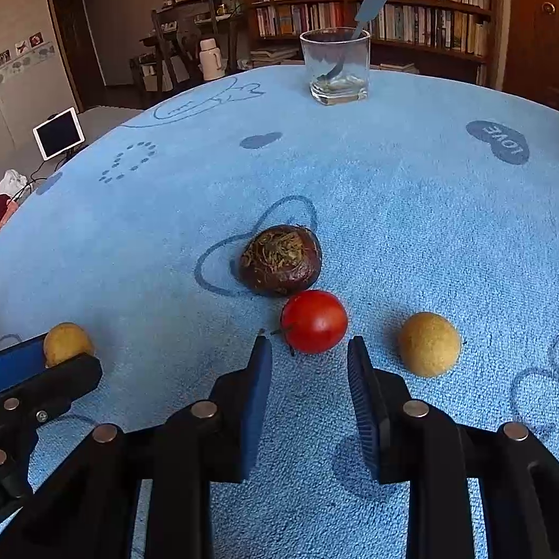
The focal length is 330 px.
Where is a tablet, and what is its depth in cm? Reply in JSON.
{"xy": [59, 132], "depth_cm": 106.4}
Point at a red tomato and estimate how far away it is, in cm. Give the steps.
Pixel: (314, 322)
Opposite edges: (284, 338), (342, 304)
Apparent span = sqrt((342 - 284)^2 + (338 - 304)^2) = 67 px
Physical span: about 2.8 cm
Distance = focal length * physical span / apparent span = 330 * 2.8 / 67 = 13.8 cm
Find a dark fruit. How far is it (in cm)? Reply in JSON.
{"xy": [281, 261], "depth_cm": 15.6}
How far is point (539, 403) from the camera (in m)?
0.109
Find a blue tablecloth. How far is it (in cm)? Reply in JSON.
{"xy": [419, 212], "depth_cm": 19.4}
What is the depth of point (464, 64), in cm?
137.3
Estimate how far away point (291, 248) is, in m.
0.158
